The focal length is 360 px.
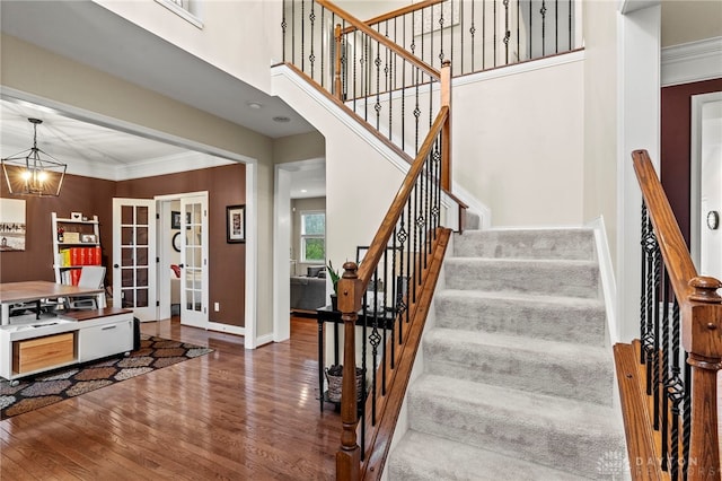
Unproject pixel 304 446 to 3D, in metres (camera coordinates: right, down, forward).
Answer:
(-0.38, 1.36, 2.37)

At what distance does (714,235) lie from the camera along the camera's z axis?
4.52 m

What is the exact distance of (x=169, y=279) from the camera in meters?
6.32

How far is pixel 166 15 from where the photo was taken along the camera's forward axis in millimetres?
2539

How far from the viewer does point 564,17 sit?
4.44 meters

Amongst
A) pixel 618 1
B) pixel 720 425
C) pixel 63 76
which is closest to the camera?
pixel 618 1

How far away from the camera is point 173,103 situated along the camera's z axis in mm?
3643

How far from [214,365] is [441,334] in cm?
296

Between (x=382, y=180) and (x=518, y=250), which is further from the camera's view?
(x=382, y=180)

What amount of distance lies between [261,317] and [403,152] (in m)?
3.10

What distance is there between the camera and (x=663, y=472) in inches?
44.8

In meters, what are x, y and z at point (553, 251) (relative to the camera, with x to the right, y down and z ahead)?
(1.29, 0.07, 2.40)

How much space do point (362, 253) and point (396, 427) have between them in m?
1.58

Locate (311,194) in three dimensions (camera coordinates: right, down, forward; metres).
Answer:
(-1.36, -1.27, 9.95)

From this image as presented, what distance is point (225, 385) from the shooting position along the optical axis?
3385mm

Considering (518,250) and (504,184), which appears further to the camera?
(504,184)

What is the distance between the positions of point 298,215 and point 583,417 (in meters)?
9.68

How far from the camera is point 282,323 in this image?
5.09m

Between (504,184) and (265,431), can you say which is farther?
(504,184)

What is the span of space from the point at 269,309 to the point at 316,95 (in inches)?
117

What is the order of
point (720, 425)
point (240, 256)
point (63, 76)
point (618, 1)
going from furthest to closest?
point (240, 256) → point (63, 76) → point (720, 425) → point (618, 1)

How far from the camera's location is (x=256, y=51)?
332cm

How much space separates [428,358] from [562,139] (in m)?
2.30
